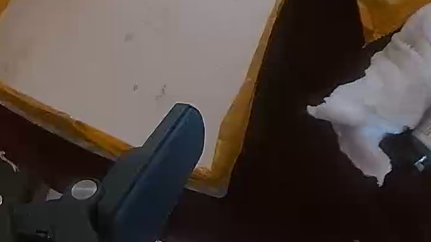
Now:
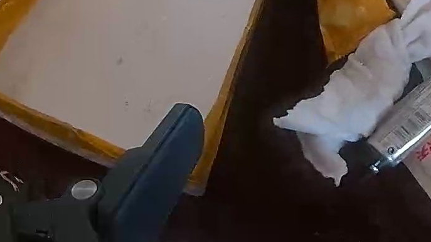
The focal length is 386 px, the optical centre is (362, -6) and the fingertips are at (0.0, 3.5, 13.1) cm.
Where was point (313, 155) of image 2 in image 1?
[351, 149]
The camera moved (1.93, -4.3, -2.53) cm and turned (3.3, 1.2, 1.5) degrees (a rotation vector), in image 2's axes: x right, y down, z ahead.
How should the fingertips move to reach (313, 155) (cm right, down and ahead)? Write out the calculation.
Match in image 1: (351, 149)
Lens distortion: too large to triangulate
Depth by eye ~ 20.8 cm
Right of the camera ~ -2.8 cm
Down from the camera ~ 9.3 cm
Offset = (right, down, depth) - fingertips = (-2.8, 9.3, 20.8) - (0.0, 3.5, 13.1) = (-2.8, 5.8, 7.7) cm
Is that point where the fingertips would close? no
